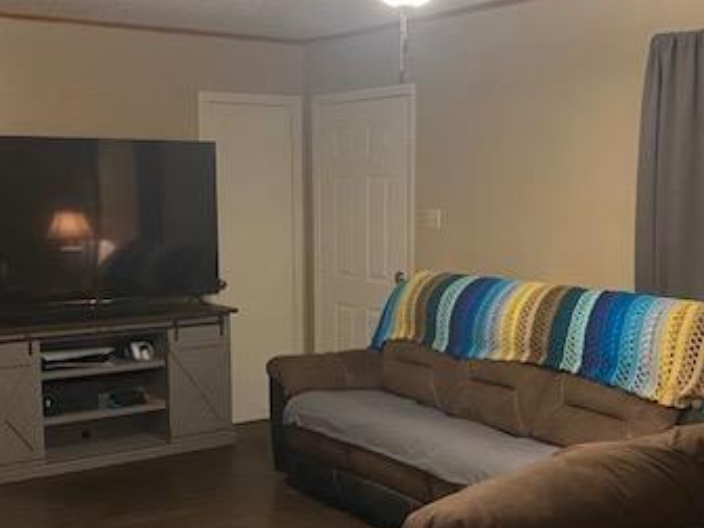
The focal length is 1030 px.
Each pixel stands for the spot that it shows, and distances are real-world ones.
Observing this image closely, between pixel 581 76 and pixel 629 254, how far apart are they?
0.87 m

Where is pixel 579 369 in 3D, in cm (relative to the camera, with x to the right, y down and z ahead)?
(93, 44, 419)

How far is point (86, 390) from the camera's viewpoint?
18.5 ft

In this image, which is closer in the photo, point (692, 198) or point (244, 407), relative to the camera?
point (692, 198)

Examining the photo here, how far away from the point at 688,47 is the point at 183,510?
2.98m

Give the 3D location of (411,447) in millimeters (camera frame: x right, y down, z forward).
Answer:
(245, 753, 4185)

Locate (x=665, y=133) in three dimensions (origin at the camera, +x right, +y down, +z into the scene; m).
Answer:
(1.29, -0.54, 4.27)

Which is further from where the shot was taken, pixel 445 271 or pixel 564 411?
pixel 445 271

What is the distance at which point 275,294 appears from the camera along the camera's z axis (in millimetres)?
6620

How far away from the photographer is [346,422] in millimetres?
4579

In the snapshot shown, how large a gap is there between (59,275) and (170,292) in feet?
2.15

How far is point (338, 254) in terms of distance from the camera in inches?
254

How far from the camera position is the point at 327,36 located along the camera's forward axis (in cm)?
632

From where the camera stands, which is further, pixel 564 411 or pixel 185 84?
pixel 185 84

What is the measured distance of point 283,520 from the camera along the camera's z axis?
457 cm

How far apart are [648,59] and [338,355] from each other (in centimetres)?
205

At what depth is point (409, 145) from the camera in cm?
582

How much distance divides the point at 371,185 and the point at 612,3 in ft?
6.44

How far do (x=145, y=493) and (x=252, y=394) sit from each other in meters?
1.65

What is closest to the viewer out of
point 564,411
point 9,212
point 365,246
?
point 564,411

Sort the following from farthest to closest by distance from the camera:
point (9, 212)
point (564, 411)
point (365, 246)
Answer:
1. point (365, 246)
2. point (9, 212)
3. point (564, 411)

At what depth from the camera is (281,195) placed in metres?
6.60

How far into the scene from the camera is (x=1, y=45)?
553 centimetres
